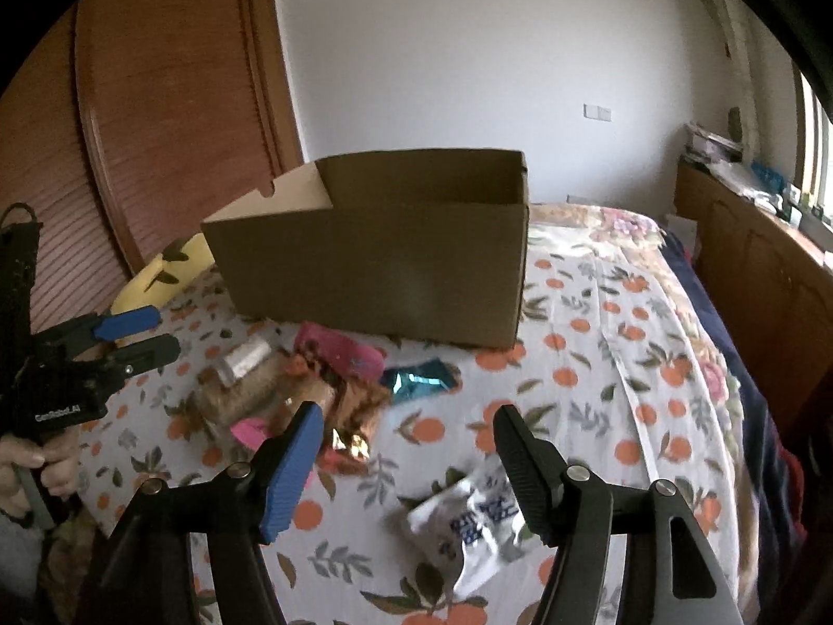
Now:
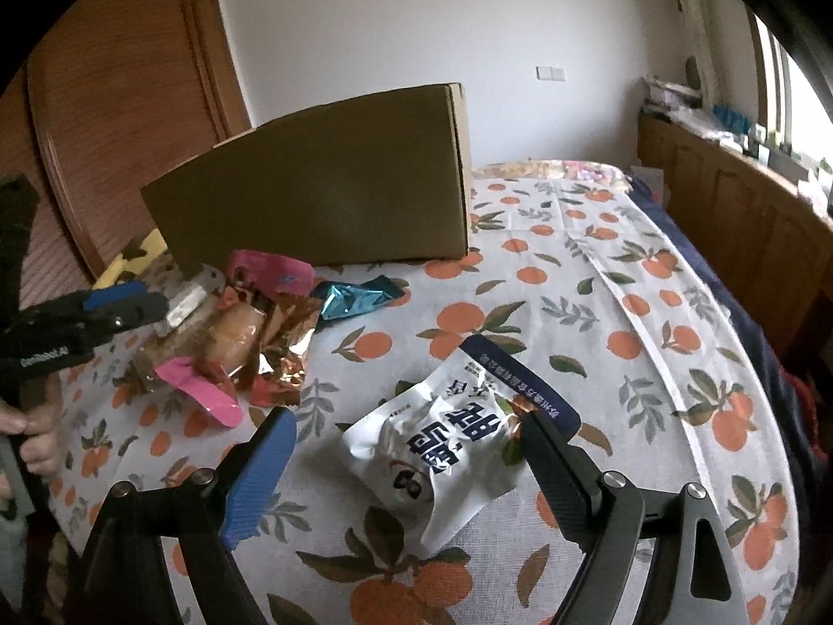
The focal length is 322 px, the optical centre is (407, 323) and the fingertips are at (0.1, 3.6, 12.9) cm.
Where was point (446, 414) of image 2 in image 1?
[479, 505]
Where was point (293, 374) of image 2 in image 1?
[360, 449]
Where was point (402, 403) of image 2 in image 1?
[448, 494]
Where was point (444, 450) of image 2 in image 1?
[473, 530]
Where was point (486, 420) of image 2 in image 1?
[506, 508]
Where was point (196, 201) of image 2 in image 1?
[263, 253]
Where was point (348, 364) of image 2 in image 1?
[407, 444]
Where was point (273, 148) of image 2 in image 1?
[347, 226]
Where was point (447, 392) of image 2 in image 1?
[482, 487]
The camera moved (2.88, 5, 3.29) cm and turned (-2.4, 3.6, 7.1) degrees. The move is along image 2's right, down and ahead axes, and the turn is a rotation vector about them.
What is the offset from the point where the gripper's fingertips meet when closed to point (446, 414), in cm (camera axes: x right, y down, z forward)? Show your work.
Match in image 1: (479, 505)
Lens distortion: too large to triangulate
Estimated depth ≈ 12.2 cm
Right of the camera ≈ 1.5 cm
Down from the camera ≈ 3.6 cm
Offset = (right, down, depth) - fingertips = (1.5, 3.6, 12.2) - (0.1, 3.6, 12.9) = (1.4, 0.0, -0.7) cm
Between the fingers? yes
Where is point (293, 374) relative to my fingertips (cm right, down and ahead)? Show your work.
Match in image 1: (360, 449)
Lens distortion: too large to triangulate
Estimated depth ≈ 16.4 cm
Right of the camera ≈ -6.1 cm
Down from the camera ≈ 2.7 cm
Offset = (right, down, depth) - fingertips = (-6.1, 2.7, 16.4) - (0.1, 3.6, 12.9) = (-6.2, -0.9, 3.5) cm
Between the fingers? no
